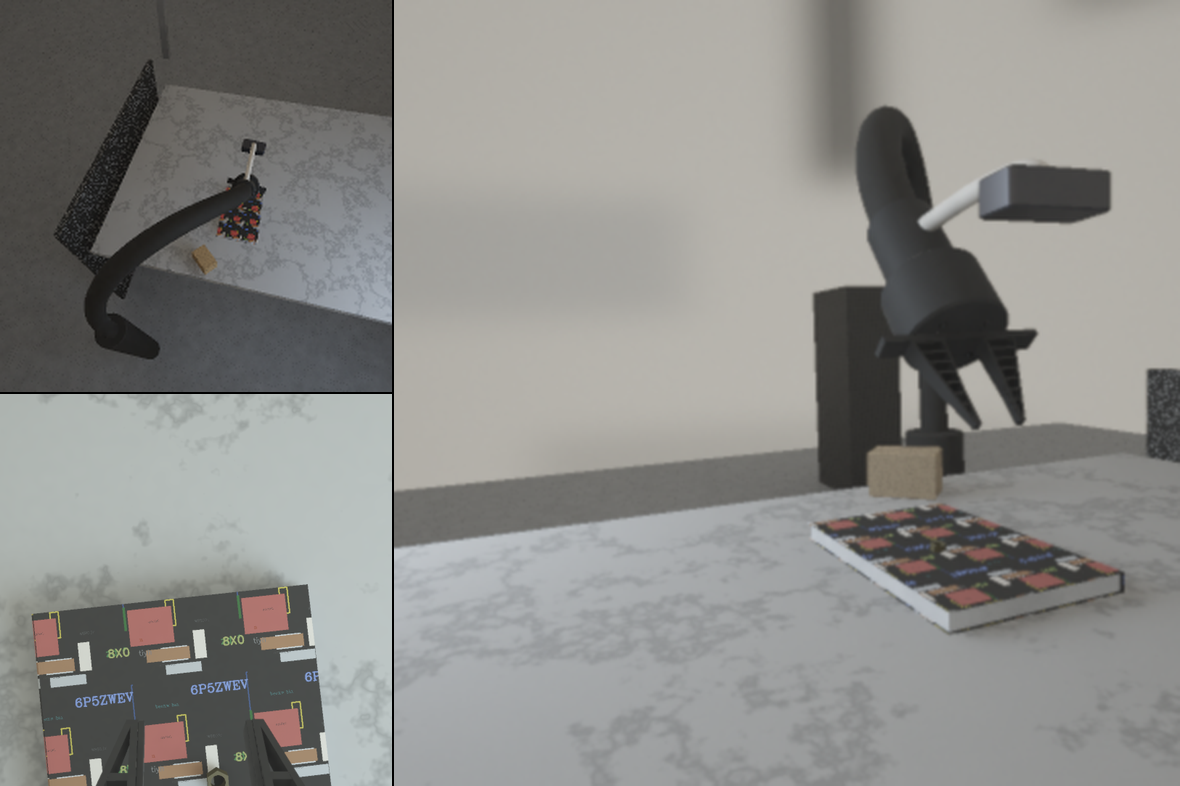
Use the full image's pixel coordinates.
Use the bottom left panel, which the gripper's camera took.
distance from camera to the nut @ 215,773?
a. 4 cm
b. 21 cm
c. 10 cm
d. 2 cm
b. 21 cm
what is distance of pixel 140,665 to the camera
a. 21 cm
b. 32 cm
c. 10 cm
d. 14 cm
a. 21 cm
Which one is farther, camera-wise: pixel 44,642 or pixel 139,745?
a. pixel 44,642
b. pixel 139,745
a. pixel 44,642
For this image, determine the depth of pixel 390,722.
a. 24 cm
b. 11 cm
a. 24 cm
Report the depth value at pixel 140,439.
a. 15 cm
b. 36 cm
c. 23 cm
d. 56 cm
c. 23 cm
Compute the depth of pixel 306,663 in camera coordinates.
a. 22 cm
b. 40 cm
a. 22 cm
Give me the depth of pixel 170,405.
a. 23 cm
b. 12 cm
a. 23 cm
